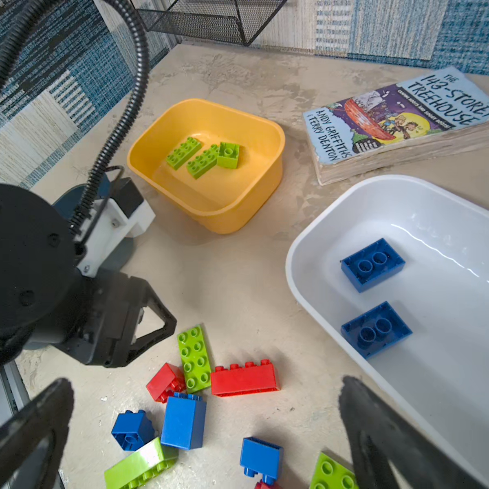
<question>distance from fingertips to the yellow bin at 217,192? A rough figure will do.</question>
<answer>About 37 centimeters from the yellow bin at 217,192.</answer>
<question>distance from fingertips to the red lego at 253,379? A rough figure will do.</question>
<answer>About 19 centimeters from the red lego at 253,379.</answer>
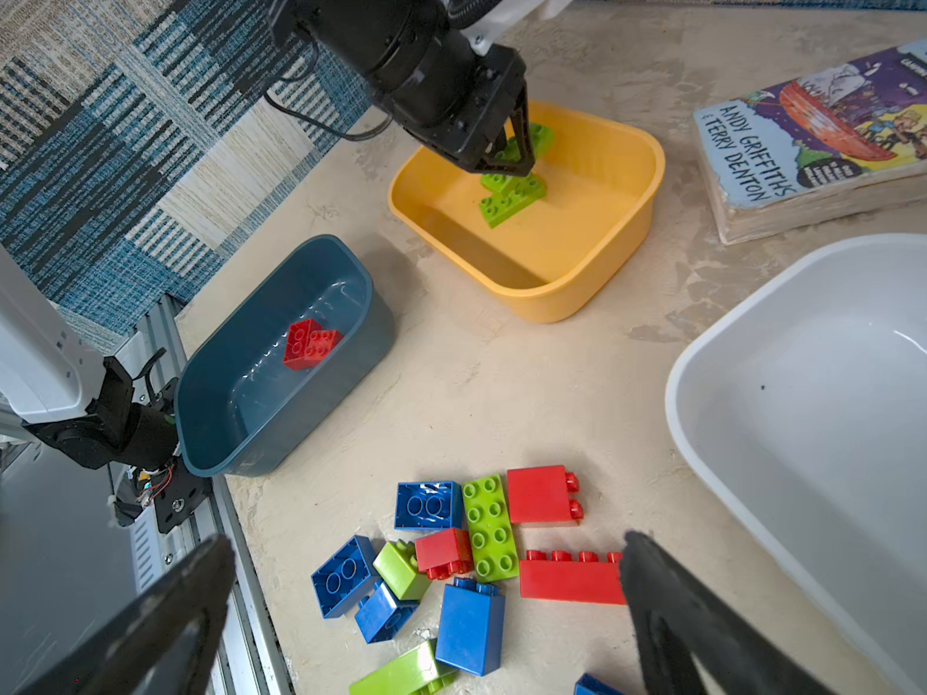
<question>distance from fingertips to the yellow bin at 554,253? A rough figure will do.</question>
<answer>About 33 centimeters from the yellow bin at 554,253.</answer>
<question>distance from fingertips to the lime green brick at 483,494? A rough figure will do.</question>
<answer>About 22 centimeters from the lime green brick at 483,494.</answer>
